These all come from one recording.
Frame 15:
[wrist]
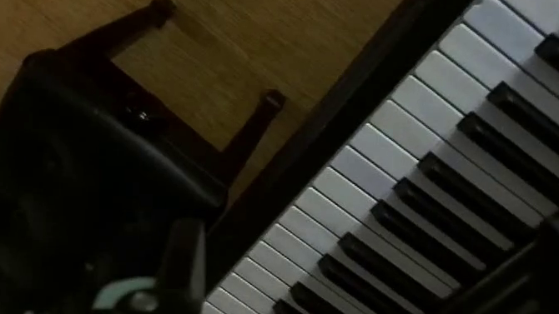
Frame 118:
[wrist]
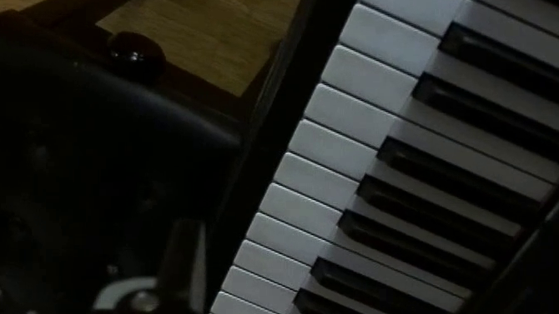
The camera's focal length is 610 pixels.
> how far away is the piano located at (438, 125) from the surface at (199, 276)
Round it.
23 centimeters
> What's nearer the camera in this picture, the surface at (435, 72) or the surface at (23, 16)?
the surface at (435, 72)
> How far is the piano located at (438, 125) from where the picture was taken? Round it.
34 centimeters
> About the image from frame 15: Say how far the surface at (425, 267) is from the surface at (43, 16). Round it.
114 centimeters
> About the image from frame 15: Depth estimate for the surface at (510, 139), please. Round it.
43 centimeters
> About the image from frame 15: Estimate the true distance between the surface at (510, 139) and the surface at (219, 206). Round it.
50 centimeters
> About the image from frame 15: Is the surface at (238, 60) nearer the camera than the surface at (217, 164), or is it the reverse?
the surface at (217, 164)
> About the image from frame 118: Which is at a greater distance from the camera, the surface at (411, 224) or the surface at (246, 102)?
the surface at (246, 102)
